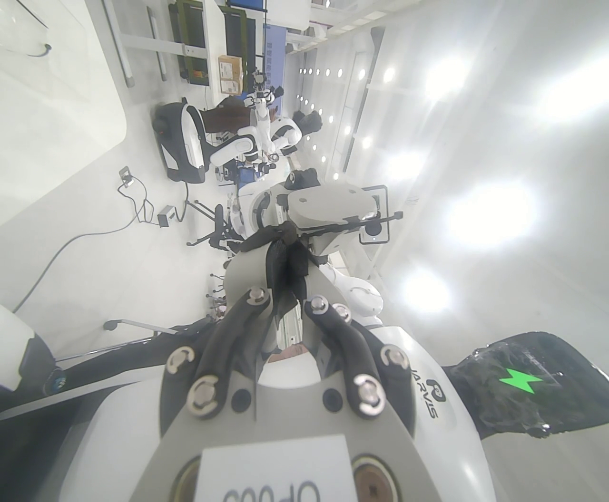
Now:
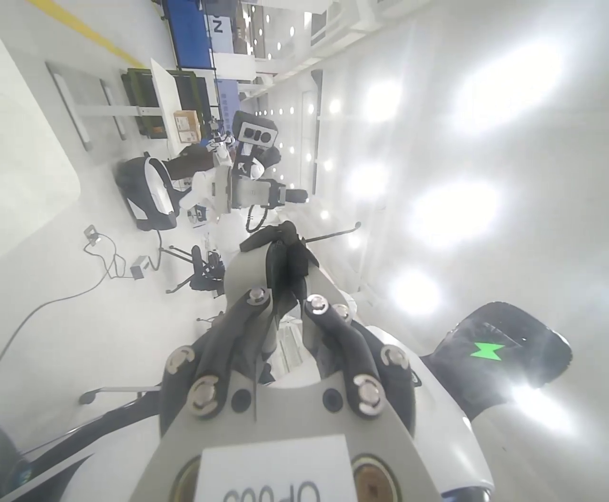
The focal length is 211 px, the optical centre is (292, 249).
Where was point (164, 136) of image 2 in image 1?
[205, 82]
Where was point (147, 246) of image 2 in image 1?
[175, 197]
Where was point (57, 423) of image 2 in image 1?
[85, 341]
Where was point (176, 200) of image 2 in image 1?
[207, 155]
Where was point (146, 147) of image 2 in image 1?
[185, 92]
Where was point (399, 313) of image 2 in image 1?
[404, 309]
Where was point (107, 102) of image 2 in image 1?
[152, 35]
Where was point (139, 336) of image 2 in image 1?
[158, 280]
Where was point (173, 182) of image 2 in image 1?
[207, 135]
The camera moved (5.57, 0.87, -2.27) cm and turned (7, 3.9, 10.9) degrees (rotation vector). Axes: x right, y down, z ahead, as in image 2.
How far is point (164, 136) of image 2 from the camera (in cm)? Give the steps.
Same point in image 1: (205, 82)
Lens distortion: small
With the camera's turn undone = (205, 82) rotated by (-7, -3.9, -10.9) degrees = (169, 135)
Disparity in x = 169 - 164 = 5 px, too small to triangulate
Depth by eye ≈ 276.3 cm
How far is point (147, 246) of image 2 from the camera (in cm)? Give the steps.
Same point in image 1: (175, 197)
Lens distortion: small
With the camera's turn undone = (175, 197) rotated by (-7, -3.9, -10.9) degrees = (152, 247)
Disparity in x = 152 - 147 = 5 px, too small to triangulate
Depth by eye ≈ 235.8 cm
